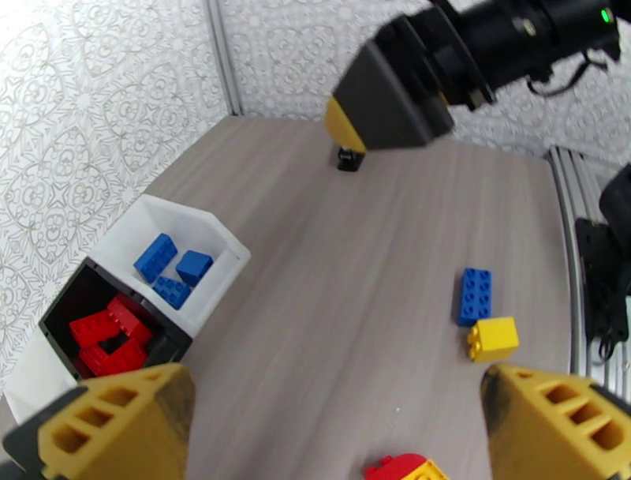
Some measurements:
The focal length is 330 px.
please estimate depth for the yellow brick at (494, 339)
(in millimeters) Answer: 260 mm.
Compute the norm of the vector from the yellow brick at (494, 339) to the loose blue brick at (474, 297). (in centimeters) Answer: 5.5 cm.
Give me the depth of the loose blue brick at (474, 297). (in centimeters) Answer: 30.5 cm.
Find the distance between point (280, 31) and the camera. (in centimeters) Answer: 59.3 cm.
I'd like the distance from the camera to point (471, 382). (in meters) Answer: 0.263 m.
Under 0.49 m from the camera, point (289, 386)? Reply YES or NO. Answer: YES.
